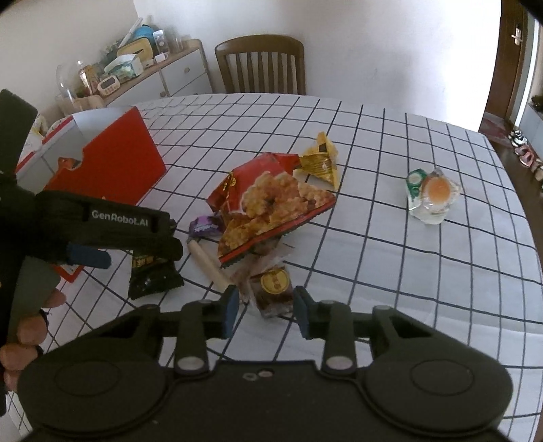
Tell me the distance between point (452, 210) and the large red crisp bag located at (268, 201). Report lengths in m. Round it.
The distance of point (452, 210) from the large red crisp bag located at (268, 201) is about 0.20 metres.
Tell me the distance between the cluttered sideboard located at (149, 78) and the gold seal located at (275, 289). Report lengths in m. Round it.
The distance of the cluttered sideboard located at (149, 78) from the gold seal located at (275, 289) is about 0.92 metres.
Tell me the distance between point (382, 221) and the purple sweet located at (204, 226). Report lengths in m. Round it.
The distance of point (382, 221) from the purple sweet located at (204, 226) is about 0.17 metres.
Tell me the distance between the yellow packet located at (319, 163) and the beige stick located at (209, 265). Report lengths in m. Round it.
The distance of the yellow packet located at (319, 163) from the beige stick located at (209, 265) is about 0.15 metres.
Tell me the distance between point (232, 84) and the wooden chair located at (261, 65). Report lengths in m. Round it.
The distance of point (232, 84) from the wooden chair located at (261, 65) is about 0.18 metres.
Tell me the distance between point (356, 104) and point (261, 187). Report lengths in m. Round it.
The distance of point (356, 104) from point (261, 187) is about 0.30 metres.
